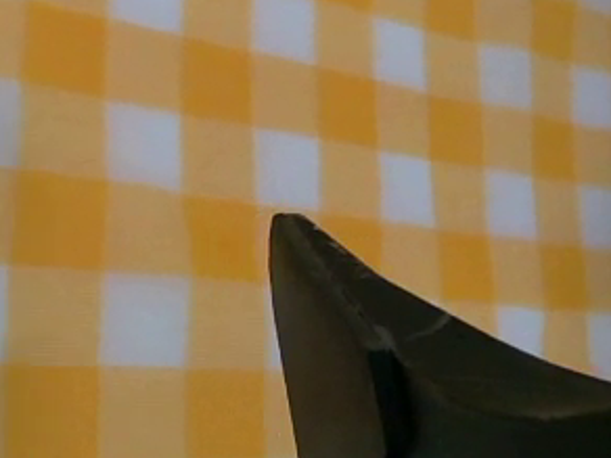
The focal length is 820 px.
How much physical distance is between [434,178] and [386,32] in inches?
2.20

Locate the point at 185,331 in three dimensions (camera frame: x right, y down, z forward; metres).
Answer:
(-0.035, 0.029, 0.236)

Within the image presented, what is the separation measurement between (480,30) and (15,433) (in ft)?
0.761

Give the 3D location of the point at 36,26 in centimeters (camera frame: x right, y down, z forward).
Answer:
(-7.5, -5.7, 21.9)

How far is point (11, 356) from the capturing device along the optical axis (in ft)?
0.672

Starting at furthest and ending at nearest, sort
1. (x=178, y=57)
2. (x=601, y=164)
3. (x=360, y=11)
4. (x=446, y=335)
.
(x=601, y=164), (x=360, y=11), (x=178, y=57), (x=446, y=335)

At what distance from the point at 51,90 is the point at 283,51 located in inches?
3.34

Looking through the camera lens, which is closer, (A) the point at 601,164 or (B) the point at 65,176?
(B) the point at 65,176

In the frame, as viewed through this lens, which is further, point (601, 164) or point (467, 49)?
point (601, 164)

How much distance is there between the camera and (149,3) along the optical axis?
24.1cm

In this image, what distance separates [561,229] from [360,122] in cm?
10.5

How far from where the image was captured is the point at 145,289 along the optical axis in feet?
0.756

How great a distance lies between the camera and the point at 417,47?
0.311m

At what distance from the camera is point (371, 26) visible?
0.298 m

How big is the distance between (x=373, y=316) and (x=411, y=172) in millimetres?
206

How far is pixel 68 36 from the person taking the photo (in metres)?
0.224

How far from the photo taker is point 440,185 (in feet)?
1.013

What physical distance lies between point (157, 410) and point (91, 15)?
114 mm

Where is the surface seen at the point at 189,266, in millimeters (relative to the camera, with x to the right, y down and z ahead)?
(-34, 11, 240)

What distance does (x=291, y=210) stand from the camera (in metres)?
0.265

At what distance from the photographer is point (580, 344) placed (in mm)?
344

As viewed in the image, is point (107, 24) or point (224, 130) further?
point (224, 130)

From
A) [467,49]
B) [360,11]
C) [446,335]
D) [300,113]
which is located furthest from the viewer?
[467,49]
